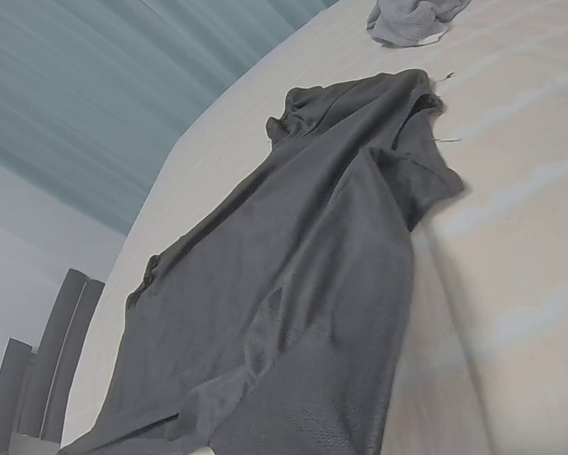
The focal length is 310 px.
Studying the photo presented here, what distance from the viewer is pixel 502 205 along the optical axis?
15.2 centimetres

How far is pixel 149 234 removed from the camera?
77.9 cm

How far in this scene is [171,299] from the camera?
0.41 meters

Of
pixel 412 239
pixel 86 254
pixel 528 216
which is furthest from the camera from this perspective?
pixel 86 254

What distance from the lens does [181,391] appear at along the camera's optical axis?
267mm

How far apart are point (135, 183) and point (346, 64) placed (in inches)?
82.93

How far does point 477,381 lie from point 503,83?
0.23 m

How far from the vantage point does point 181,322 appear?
35.1 centimetres

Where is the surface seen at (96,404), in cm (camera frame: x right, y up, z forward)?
(-38.9, -31.3, 50.6)

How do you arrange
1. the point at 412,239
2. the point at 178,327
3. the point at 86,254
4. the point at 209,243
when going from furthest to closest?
the point at 86,254 → the point at 209,243 → the point at 178,327 → the point at 412,239

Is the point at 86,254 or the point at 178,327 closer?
the point at 178,327

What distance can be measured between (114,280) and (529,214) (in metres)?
1.01

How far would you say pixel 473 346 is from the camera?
0.12 meters

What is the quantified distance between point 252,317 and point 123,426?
0.822 ft

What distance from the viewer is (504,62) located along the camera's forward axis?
222 millimetres

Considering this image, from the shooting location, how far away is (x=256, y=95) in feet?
2.59

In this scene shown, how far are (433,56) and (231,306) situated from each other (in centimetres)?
34.0

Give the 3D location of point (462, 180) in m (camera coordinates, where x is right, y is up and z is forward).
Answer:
(0.115, 0.036, 0.184)

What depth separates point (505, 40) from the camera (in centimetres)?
24.1

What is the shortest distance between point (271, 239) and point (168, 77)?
1.71 m

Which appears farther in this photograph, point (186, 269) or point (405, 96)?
point (186, 269)

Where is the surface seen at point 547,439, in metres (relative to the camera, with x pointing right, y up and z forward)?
(0.103, -0.080, 0.072)

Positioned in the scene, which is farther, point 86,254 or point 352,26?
point 86,254
